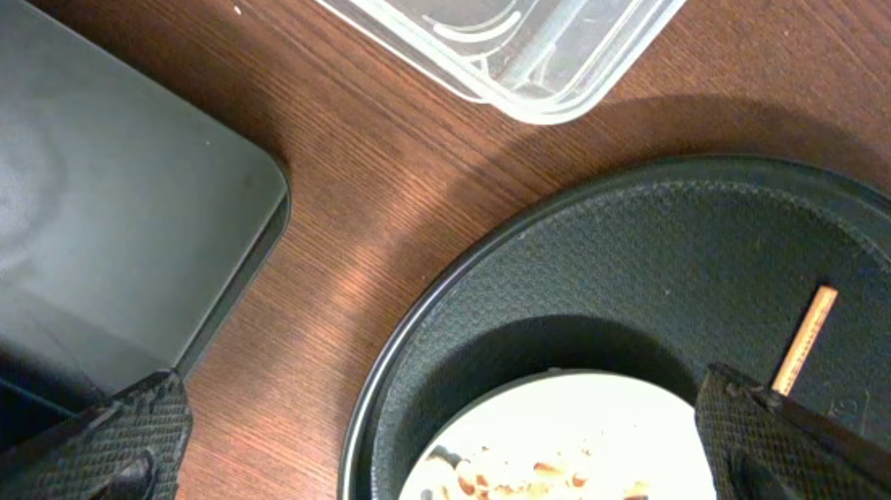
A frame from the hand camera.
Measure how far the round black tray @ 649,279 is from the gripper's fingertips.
Roughly 20.6 cm
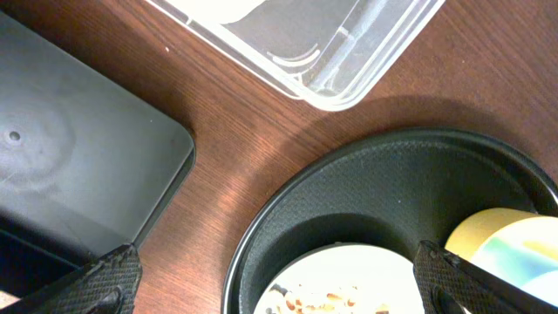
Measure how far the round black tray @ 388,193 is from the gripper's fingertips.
Roughly 20.6 cm
